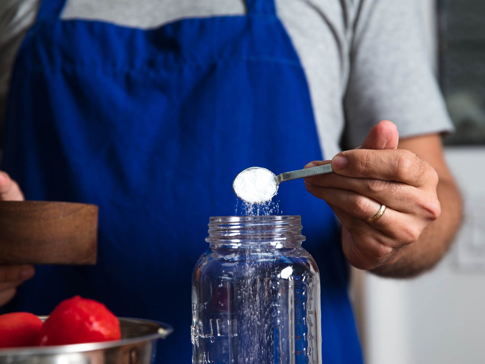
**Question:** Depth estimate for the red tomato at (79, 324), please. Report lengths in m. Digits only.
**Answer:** 0.562

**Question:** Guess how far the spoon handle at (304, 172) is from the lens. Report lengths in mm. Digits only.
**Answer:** 675

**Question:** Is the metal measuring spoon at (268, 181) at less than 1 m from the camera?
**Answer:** yes

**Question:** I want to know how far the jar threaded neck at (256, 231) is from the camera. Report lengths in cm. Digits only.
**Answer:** 69.7

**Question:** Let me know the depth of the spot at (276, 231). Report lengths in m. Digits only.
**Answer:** 0.697

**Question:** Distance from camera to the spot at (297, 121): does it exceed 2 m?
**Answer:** no

